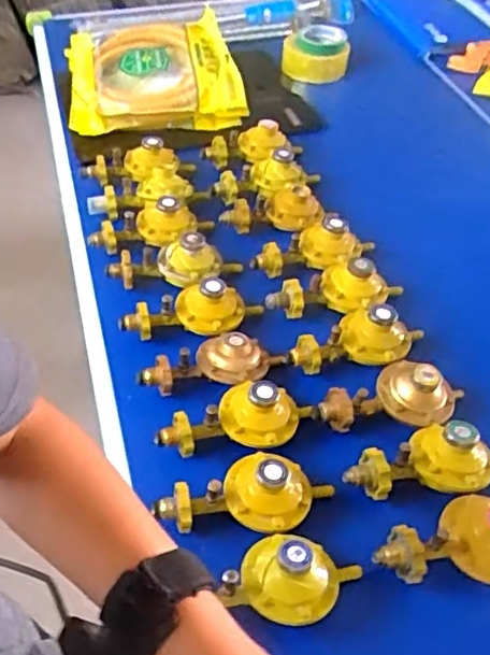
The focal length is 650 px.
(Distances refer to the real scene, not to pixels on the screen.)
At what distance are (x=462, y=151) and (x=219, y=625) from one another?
1037 mm

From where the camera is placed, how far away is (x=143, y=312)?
77.9 centimetres

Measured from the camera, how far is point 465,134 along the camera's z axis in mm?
1173

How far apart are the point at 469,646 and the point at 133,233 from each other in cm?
62.8

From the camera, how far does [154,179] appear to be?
0.946 metres

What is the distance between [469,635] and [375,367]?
296 millimetres

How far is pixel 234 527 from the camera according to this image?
60.8 cm

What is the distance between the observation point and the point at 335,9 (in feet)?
4.774

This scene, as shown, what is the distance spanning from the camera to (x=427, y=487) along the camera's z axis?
654mm

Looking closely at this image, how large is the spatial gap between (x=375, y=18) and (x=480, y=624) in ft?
4.183

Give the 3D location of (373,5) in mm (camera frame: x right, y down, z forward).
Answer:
(270, -681, 1446)

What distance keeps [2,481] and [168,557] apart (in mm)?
98

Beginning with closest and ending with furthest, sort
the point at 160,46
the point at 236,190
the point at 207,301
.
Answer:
1. the point at 207,301
2. the point at 236,190
3. the point at 160,46

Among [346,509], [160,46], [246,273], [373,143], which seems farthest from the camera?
[373,143]

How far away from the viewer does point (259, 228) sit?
37.25 inches

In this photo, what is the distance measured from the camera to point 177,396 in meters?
0.726

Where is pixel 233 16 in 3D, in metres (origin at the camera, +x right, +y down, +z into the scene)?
(-0.025, -0.633, 1.371)

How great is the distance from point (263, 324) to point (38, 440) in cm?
52.2

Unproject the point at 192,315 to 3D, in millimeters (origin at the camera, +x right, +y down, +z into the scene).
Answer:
(-62, -14, 772)

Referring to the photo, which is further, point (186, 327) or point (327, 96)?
point (327, 96)

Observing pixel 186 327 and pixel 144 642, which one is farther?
pixel 186 327

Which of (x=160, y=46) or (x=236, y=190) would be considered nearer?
(x=236, y=190)

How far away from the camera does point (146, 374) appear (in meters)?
0.721
